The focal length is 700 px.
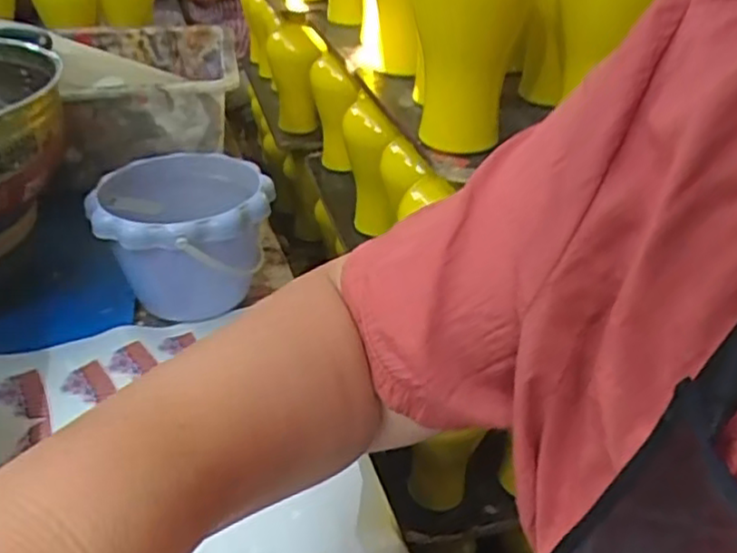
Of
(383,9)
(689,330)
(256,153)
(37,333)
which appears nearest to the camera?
(689,330)

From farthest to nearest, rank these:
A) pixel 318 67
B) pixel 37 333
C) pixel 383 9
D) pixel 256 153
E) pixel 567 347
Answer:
pixel 256 153 → pixel 318 67 → pixel 383 9 → pixel 37 333 → pixel 567 347

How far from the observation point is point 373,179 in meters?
0.897

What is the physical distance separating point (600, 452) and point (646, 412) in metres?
0.036

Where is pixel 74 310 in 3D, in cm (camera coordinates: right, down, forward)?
(-29.7, 3.4, 70.9)

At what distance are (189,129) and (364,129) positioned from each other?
0.752ft

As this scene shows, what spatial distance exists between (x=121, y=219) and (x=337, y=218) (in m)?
0.523

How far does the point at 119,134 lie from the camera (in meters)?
0.885

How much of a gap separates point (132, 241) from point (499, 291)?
15.20 inches

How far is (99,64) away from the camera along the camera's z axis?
95.1cm

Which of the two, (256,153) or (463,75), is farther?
(256,153)

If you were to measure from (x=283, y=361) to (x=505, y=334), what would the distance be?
91 mm

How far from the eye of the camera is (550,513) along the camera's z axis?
1.041ft

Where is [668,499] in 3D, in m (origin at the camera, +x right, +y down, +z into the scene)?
(0.098, 0.073, 0.230)

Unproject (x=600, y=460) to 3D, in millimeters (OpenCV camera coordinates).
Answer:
(94, 74, 285)

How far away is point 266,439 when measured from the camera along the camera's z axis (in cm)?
25.7

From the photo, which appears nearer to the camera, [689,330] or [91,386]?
[689,330]

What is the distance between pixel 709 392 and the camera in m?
0.229

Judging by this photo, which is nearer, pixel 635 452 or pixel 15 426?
pixel 635 452

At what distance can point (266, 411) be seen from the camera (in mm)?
258

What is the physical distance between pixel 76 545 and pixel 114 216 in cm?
44.8

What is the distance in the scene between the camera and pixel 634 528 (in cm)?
24.5

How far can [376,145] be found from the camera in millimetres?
884
